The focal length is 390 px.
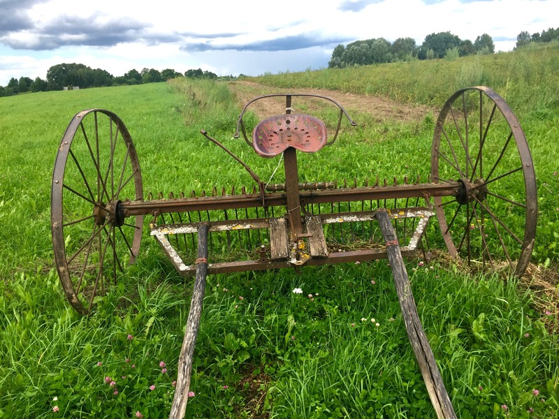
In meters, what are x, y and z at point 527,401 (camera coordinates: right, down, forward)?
(1.15, 0.89, 1.83)

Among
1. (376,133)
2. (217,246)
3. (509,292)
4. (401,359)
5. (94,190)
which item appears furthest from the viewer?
(376,133)

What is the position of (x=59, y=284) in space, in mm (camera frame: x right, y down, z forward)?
(-1596, 544, 2836)

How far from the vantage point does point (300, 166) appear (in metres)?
5.12

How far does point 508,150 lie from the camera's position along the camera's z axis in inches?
211

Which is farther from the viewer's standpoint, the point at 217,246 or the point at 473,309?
the point at 217,246

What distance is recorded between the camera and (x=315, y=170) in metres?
4.98

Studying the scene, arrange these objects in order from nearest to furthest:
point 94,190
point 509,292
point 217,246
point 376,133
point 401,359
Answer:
1. point 401,359
2. point 509,292
3. point 217,246
4. point 94,190
5. point 376,133

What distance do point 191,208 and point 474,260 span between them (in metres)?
2.22

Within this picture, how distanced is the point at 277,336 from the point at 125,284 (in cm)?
130

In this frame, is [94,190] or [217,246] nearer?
[217,246]

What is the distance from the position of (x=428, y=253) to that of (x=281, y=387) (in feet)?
5.41

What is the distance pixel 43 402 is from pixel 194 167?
3.85m

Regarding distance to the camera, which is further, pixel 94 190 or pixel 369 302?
pixel 94 190

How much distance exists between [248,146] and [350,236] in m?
3.76

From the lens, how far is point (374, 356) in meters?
2.10

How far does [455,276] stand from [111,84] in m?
48.6

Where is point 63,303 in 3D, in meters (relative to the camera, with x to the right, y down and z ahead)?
(-1.45, 0.63, 2.63)

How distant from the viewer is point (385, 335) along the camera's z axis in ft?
7.41

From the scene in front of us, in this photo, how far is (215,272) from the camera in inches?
94.8

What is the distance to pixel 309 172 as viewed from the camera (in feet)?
16.1

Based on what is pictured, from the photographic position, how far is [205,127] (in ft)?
27.1

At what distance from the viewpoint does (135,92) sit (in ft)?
83.0
